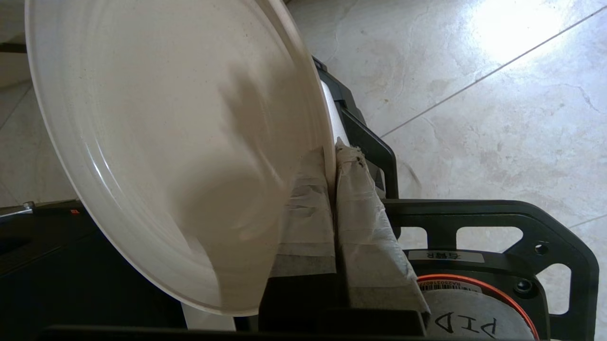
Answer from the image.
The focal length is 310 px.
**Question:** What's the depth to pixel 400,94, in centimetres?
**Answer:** 58.8 centimetres

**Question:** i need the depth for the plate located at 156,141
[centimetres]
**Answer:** 19.2 centimetres

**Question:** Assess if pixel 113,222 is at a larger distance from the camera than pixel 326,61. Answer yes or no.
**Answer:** no

